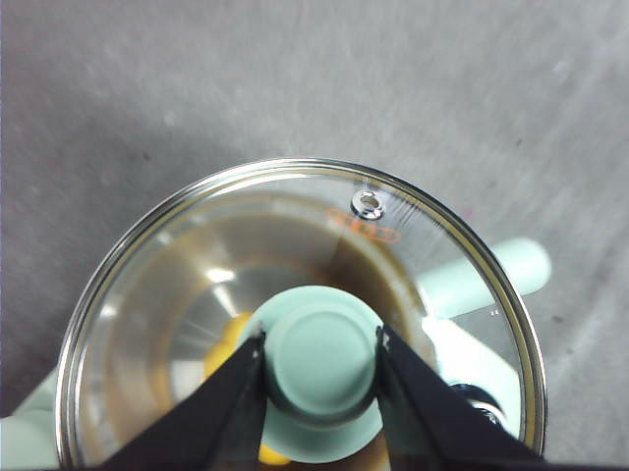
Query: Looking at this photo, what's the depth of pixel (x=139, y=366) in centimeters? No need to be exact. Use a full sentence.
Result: In this image, the depth of pixel (x=139, y=366) is roughly 15 cm.
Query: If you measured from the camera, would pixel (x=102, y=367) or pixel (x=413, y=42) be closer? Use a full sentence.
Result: From the camera's viewpoint, the closer of pixel (x=102, y=367) and pixel (x=413, y=42) is pixel (x=102, y=367).
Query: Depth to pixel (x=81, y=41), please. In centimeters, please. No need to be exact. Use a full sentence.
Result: Pixel (x=81, y=41) lies at roughly 39 cm from the camera.
